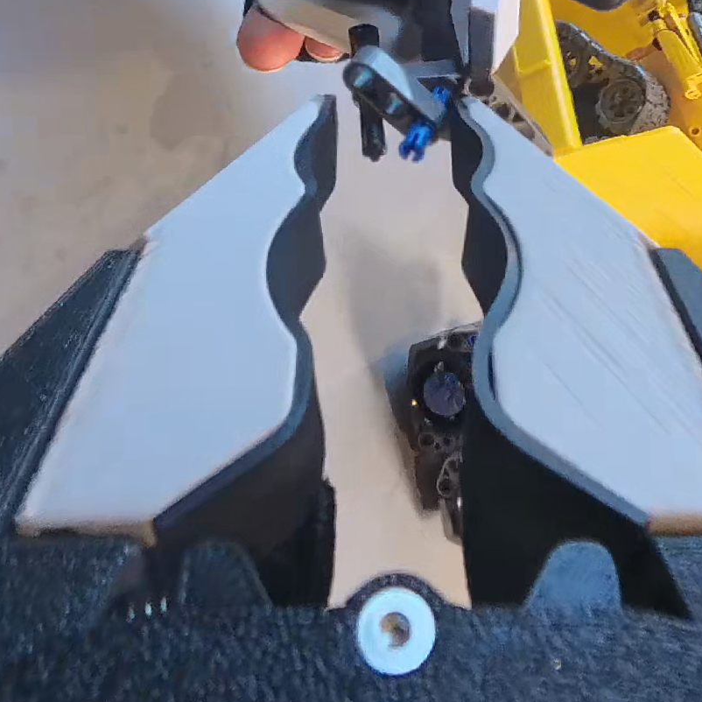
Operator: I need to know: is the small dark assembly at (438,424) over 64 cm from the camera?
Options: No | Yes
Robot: No
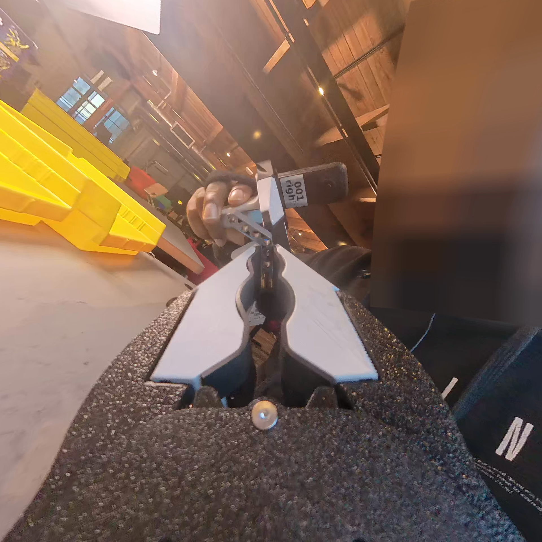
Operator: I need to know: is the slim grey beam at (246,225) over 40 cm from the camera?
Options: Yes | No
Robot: No
